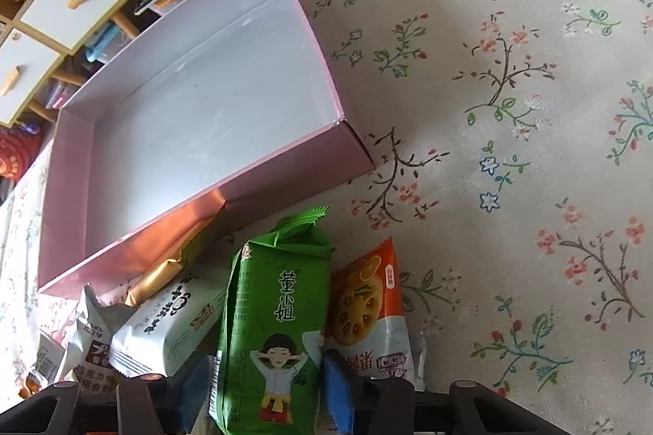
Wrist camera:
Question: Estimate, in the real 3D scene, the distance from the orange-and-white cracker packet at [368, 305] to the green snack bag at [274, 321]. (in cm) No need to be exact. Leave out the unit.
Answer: 4

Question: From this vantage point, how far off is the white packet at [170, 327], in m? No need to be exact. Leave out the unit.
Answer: 0.18

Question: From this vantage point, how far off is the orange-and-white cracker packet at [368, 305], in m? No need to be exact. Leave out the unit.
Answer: 0.16

